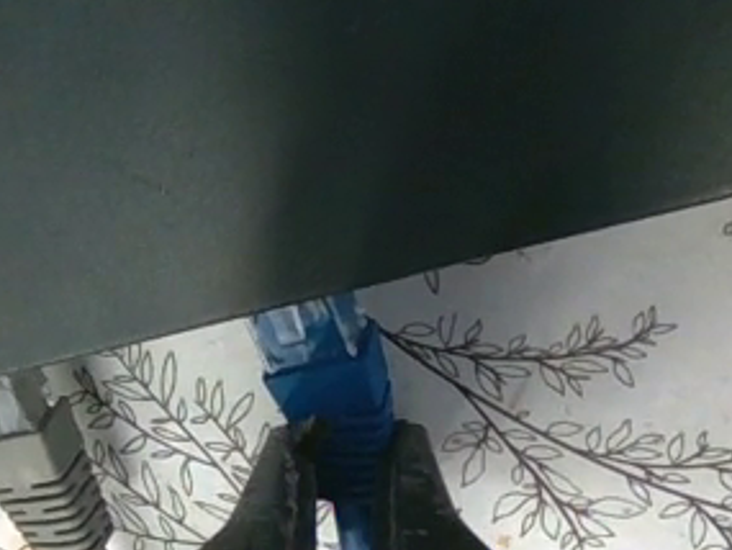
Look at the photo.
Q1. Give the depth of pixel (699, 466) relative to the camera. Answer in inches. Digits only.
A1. 5.7

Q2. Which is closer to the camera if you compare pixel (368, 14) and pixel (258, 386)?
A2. pixel (368, 14)

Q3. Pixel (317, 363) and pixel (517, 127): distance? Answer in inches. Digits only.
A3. 1.7

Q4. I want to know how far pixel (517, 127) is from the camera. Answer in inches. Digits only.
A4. 4.1

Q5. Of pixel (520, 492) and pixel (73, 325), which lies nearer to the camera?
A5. pixel (73, 325)

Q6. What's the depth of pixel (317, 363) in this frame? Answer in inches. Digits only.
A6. 5.3

